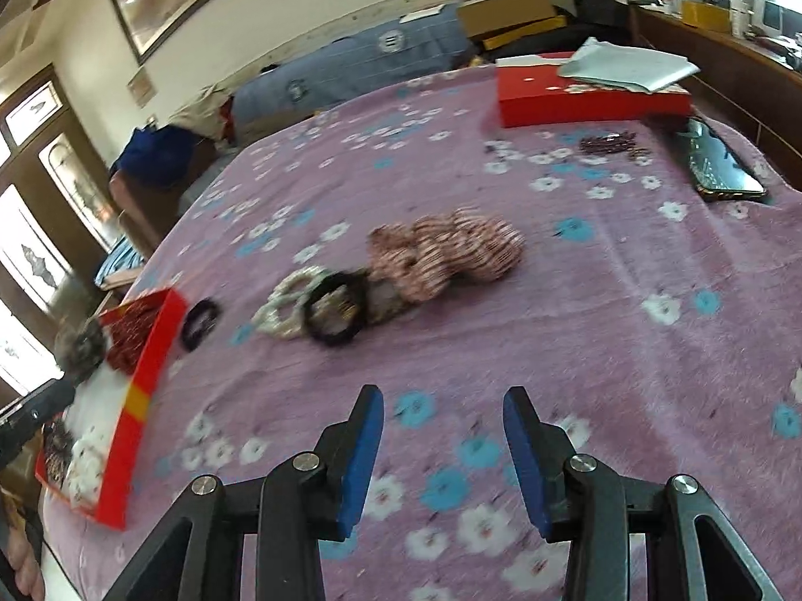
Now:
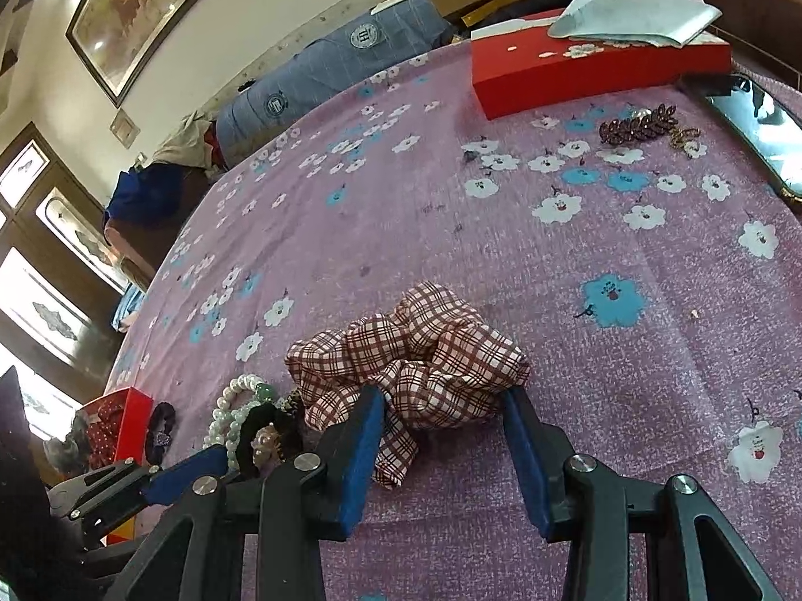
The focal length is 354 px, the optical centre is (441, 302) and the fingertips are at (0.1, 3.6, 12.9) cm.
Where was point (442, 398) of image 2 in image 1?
[477, 249]
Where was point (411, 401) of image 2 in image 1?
[461, 248]
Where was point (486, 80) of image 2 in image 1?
[507, 100]
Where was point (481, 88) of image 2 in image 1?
[503, 104]
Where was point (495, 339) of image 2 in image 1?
[508, 228]
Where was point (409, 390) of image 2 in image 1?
[456, 244]
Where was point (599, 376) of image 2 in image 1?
[564, 261]
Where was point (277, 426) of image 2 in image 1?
[348, 286]
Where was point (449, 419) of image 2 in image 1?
[478, 261]
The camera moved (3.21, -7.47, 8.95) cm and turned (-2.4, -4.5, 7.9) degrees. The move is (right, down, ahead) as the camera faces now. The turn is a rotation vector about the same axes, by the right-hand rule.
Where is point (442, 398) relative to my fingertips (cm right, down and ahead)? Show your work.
Same point in image 1: (477, 249)
Lens distortion: small
Without the rotation = (477, 249) rotated by (2.4, 4.5, -7.9) degrees = (497, 227)
Disparity in y = 227 − 398 = -171 px
Pixels from centre = 227 − 302 = -75 px
Depth = (focal length × move down − pixels from centre × move ahead) ÷ disparity = (354 × (-7.47) − (-75) × 8.95) ÷ (-171) = (-2644.38 − (-671.25)) ÷ (-171) = -1973.13 ÷ (-171) = 11.5 cm
Right of the camera = (x − centre x) × depth ÷ focal length = (442 − 441) × 11.5 ÷ 354 = 0.0 cm
Down from the camera = (y − centre y) × depth ÷ focal length = (398 − 302) × 11.5 ÷ 354 = 3.1 cm
Offset = (right, down, depth) − fingertips = (0.0, 3.1, 11.5) − (0.1, 3.6, 12.9) = (-0.1, -0.5, -1.4) cm
Between the fingers? yes
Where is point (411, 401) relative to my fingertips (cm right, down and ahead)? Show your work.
Same point in image 1: (461, 248)
Lens distortion: small
Without the rotation = (461, 248) rotated by (2.4, 4.5, -7.9) degrees = (480, 228)
Disparity in y = 228 − 401 = -173 px
Pixels from centre = 228 − 302 = -74 px
Depth = (focal length × move down − pixels from centre × move ahead) ÷ disparity = (354 × (-7.47) − (-74) × 8.95) ÷ (-173) = (-2644.38 − (-662.3)) ÷ (-173) = -1982.08 ÷ (-173) = 11.5 cm
Right of the camera = (x − centre x) × depth ÷ focal length = (411 − 441) × 11.5 ÷ 354 = -1.0 cm
Down from the camera = (y − centre y) × depth ÷ focal length = (401 − 302) × 11.5 ÷ 354 = 3.2 cm
Offset = (right, down, depth) − fingertips = (-1.0, 3.2, 11.5) − (0.1, 3.6, 12.9) = (-1.1, -0.4, -1.4) cm
Between the fingers? yes
